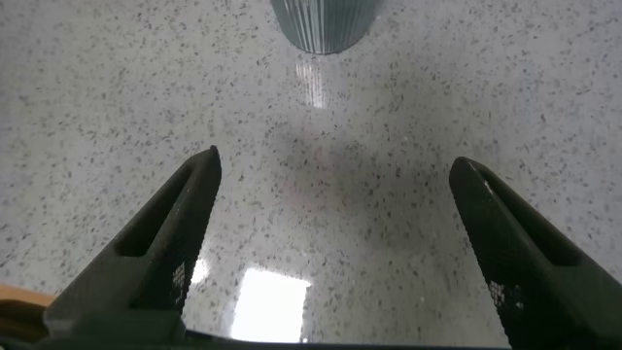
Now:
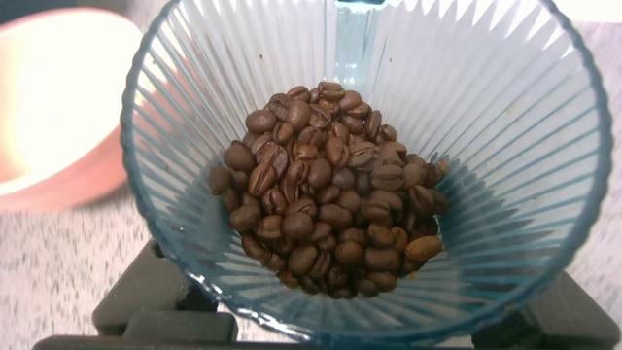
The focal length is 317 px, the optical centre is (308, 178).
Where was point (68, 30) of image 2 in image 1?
out of view
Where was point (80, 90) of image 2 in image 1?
out of view
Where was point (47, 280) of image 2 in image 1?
[88, 9]
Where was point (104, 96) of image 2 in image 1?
out of view
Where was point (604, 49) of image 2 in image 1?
out of view
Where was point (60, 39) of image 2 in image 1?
out of view
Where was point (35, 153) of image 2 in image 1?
out of view
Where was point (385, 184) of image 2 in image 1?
out of view
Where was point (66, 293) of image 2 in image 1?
[108, 17]
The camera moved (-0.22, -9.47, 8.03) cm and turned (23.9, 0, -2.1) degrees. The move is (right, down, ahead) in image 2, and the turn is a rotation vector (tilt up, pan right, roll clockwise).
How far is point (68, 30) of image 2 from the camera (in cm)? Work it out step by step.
Match in image 1: out of view, so can't triangulate
Estimated depth ≈ 23.0 cm
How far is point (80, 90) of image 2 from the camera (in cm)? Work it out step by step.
Match in image 1: out of view, so can't triangulate
Estimated depth ≈ 25.1 cm
